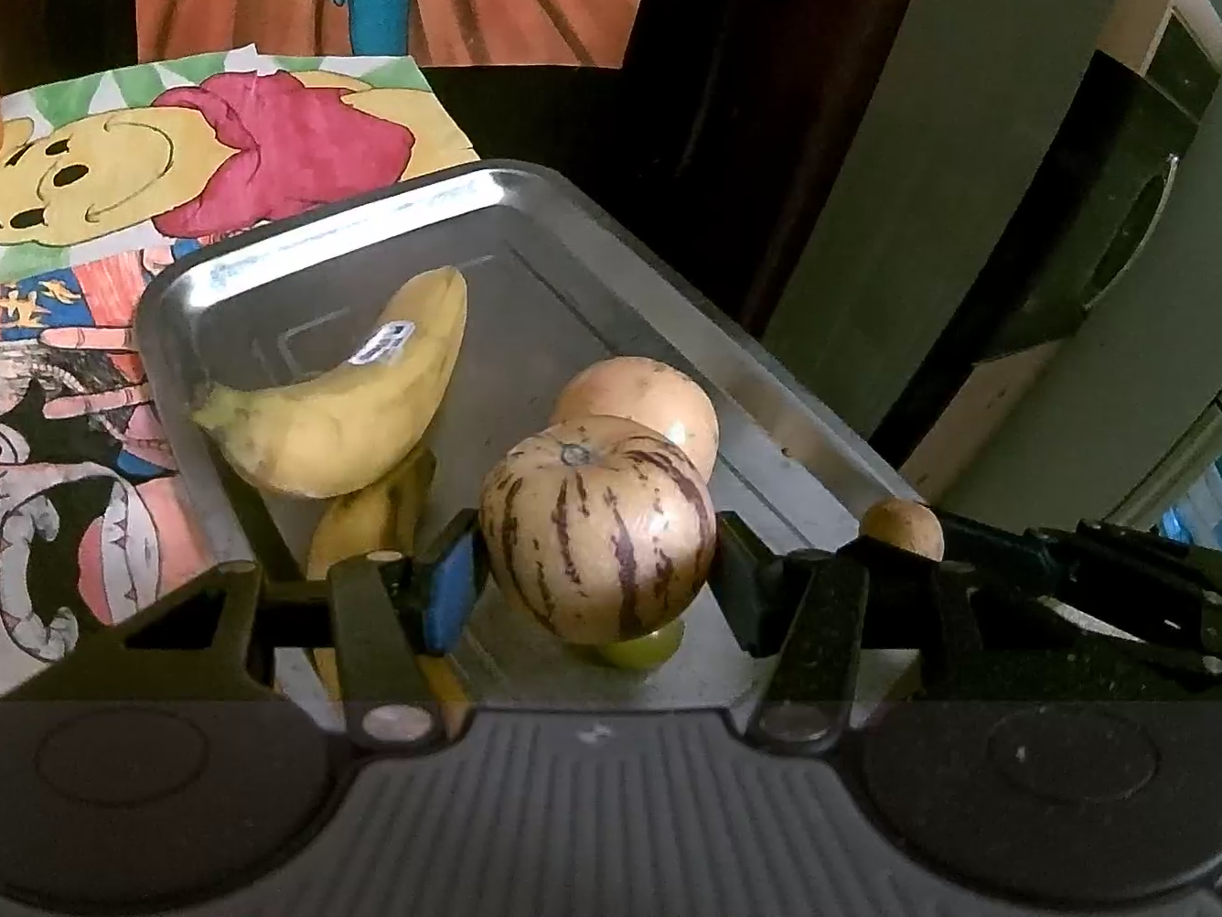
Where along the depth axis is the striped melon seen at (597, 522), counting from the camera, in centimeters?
11.8 cm
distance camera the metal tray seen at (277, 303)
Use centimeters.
25.0 cm
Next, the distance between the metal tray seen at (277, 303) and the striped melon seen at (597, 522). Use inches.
7.5 in
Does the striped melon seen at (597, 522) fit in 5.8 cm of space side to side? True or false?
true
